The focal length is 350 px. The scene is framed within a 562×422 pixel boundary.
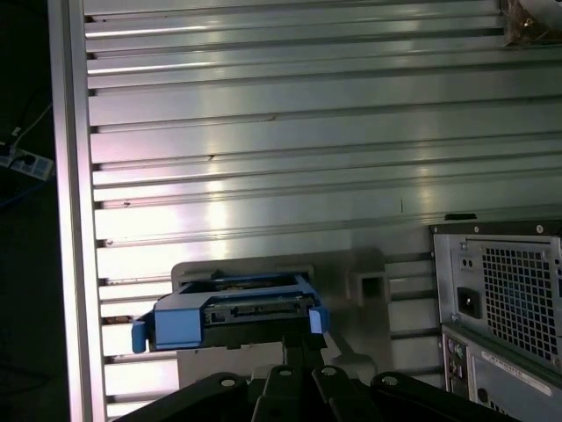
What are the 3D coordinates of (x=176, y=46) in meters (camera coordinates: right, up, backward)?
(-0.110, 0.181, -0.372)

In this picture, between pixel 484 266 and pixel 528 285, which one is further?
pixel 484 266

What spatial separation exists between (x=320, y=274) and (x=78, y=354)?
26.1cm

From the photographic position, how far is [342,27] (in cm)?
37.6

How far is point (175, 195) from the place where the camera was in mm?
366

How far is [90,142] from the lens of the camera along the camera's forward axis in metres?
0.37

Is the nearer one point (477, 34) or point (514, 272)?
point (514, 272)

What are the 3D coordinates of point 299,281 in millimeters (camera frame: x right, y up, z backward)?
(17, -53, -277)

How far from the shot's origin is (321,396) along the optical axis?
10.0cm

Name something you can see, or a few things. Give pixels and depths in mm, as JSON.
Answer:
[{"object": "case", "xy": [509, 300], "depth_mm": 268}, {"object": "disk", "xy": [233, 311], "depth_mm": 207}]

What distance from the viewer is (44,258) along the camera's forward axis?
3.810 feet

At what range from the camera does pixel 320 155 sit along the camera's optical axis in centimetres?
37.0

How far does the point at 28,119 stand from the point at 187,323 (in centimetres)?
133.1

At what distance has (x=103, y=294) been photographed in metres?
0.36

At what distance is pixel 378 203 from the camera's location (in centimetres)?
36.9

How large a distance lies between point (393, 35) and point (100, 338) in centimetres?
44.8

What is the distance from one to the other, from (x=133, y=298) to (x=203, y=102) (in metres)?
0.22

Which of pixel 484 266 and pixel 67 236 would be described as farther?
pixel 67 236
